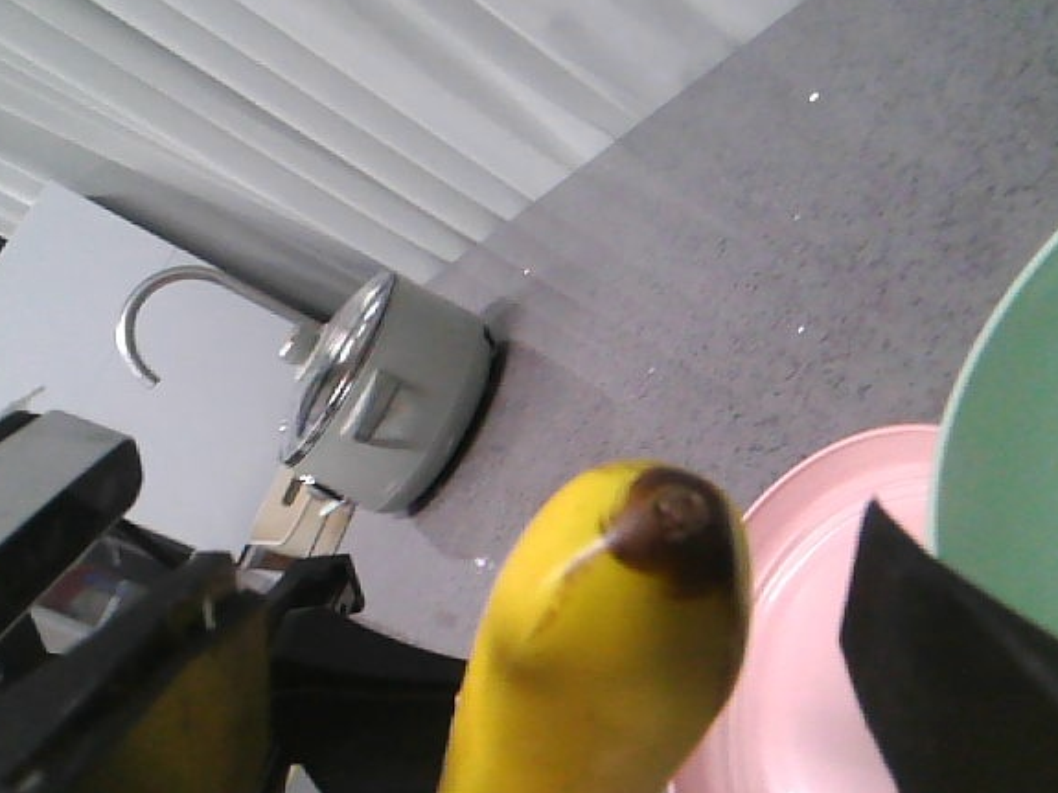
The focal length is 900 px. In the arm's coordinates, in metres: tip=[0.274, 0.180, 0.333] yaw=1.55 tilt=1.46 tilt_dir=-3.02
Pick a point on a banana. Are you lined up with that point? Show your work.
Banana: pixel (606, 654)
Spot straight below the gripper: (553, 610)
Gap right in the picture ≈ 0.006 m
Gap up in the picture ≈ -0.010 m
Picture right, in the arm's axes = (cos(yaw), sin(yaw)) = (cos(1.55), sin(1.55)) = (0.021, 1.000)
Picture up, in the arm's axes = (-sin(yaw), cos(yaw)) = (-1.000, 0.021)
Move = gap right × picture right + gap up × picture up = 0.006 × (0.021, 1.000) + (-0.010) × (-1.000, 0.021) = (0.010, 0.006) m
Goal = tip + move = (0.274, 0.180) + (0.010, 0.006) = (0.284, 0.186) m
Length of the move = √(0.010² + 0.006²) = 0.012 m
Lined up (within 0.02 m)? 0.012 < 0.02, so yes
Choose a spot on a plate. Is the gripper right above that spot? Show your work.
Plate: pixel (786, 755)
Spot straight below the gripper: (553, 610)
Gap right in the picture ≈ -0.134 m, after correcting for the viewing angle (in raw pixels, the point is right of the landing spot)
Gap up in the picture ≈ 0.150 m, after correcting for the viewing angle (in raw pixels, the point is below the landing spot)
Picture right, in the arm's axes = (cos(yaw), sin(yaw)) = (cos(1.55), sin(1.55)) = (0.021, 1.000)
Picture up, in the arm's axes = (-sin(yaw), cos(yaw)) = (-1.000, 0.021)
Move = gap right × picture right + gap up × picture up = -0.134 × (0.021, 1.000) + 0.150 × (-1.000, 0.021) = (-0.153, -0.131) m
Goal = tip + move = (0.274, 0.180) + (-0.153, -0.131) = (0.121, 0.049) m
Length of the move = √((-0.153)² + (-0.131)²) = 0.201 m
Lined up (within 0.02 m)? 0.201 ≥ 0.02, so no
